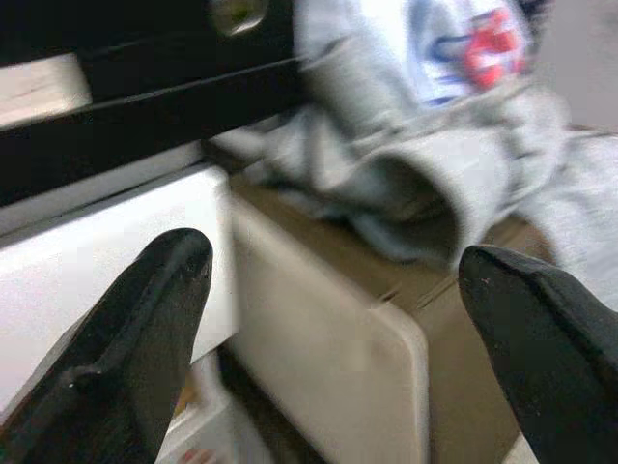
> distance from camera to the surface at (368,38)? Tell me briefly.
From where the picture was taken, the surface at (368,38) is about 28.3 cm away.
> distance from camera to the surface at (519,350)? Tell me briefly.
From where the picture was taken, the surface at (519,350) is about 7.6 cm away.
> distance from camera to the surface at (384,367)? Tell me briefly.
From where the picture was taken, the surface at (384,367) is about 20.2 cm away.
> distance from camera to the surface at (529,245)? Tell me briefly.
From where the picture was taken, the surface at (529,245) is about 25.2 cm away.
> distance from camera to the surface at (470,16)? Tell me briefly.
From where the picture was taken, the surface at (470,16) is about 31.8 cm away.
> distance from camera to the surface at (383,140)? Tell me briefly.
From where the picture was taken, the surface at (383,140) is about 23.9 cm away.
